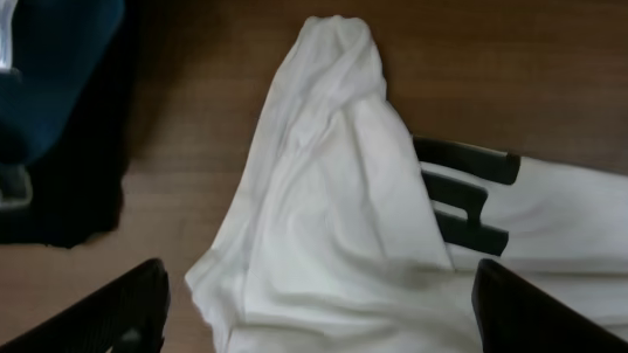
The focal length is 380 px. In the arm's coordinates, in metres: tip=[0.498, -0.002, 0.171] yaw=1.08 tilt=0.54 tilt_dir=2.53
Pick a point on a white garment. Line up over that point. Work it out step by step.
White garment: at (328, 275)
Going straight down, the gripper lands at: (306, 209)
Gap right in the picture ≈ 0.016 m
Gap up in the picture ≈ -0.047 m
Picture right, in the arm's axes = (cos(yaw), sin(yaw)) = (cos(1.08), sin(1.08)) = (0.471, 0.882)
Picture up, in the arm's axes = (-sin(yaw), cos(yaw)) = (-0.882, 0.471)
Move = gap right × picture right + gap up × picture up = 0.016 × (0.471, 0.882) + (-0.047) × (-0.882, 0.471) = (0.049, -0.008) m
New position = tip + move = (0.498, -0.002) + (0.049, -0.008) = (0.547, -0.010) m
Length of the move = √(0.049² + (-0.008)²) = 0.050 m
Lined up to begin with (within 0.02 m)? 0.050 ≥ 0.02, so no
